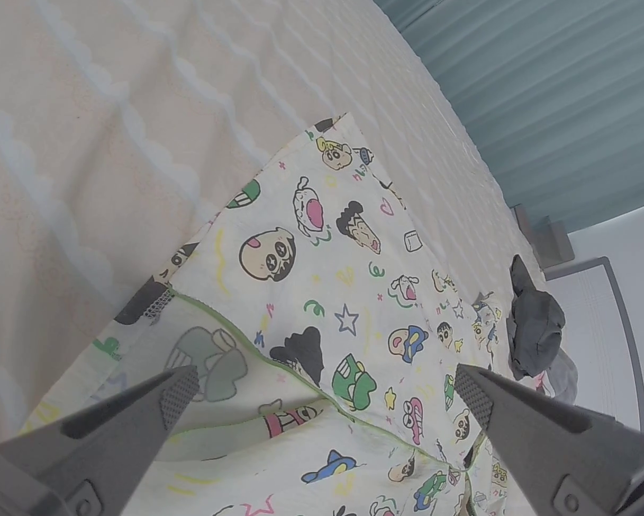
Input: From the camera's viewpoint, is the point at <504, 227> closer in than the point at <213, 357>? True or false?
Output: False
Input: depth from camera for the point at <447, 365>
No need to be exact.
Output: 327 mm
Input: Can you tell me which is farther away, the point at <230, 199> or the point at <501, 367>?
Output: The point at <501, 367>
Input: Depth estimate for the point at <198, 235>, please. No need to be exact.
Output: 165 mm
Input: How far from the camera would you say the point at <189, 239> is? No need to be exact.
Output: 162 mm
